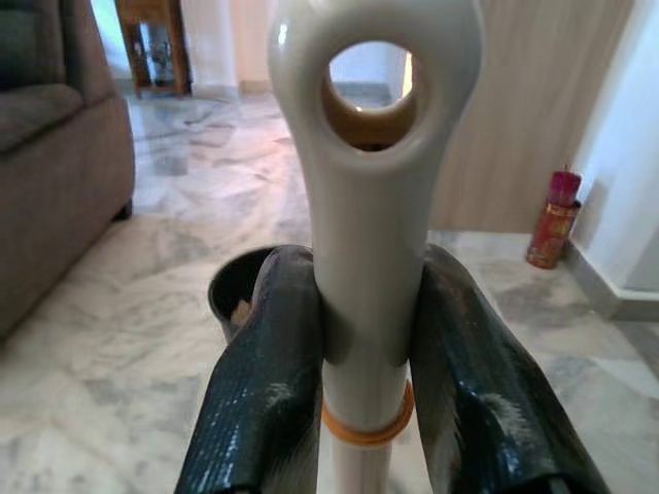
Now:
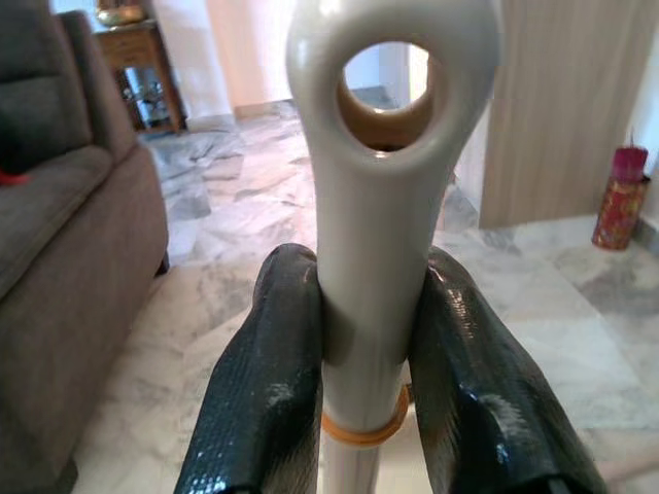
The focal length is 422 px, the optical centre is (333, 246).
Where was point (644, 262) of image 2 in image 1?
[565, 283]
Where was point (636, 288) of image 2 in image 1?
[548, 304]
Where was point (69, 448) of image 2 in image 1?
out of view
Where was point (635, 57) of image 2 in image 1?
[586, 88]
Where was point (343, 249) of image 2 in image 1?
moved
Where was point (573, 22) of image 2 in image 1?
[529, 44]
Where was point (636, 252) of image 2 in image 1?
[562, 273]
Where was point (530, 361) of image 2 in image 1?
on the gripper
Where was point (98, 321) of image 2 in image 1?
[37, 242]
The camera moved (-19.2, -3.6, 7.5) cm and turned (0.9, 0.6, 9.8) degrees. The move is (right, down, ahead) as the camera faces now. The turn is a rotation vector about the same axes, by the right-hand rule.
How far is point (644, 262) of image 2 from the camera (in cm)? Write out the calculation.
Same point in image 1: (565, 283)
Lens distortion: small
Corrected for the turn = (565, 283) rotated by (-0.9, -0.6, -9.8) degrees = (563, 250)
Disparity in x = 563 − 644 = -81 px
Pixels from centre = 563 − 333 = 230 px
Depth = (focal length × move right − pixels from centre × move ahead) / disparity = (422 × (-19.2) − 230 × 7.5) / (-81) = (-8102.4 − 1725) / (-81) = -9827.4 / (-81) = 121.3 cm
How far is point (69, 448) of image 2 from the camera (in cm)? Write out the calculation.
Same point in image 1: out of view, so can't triangulate
Depth ≈ 82.1 cm
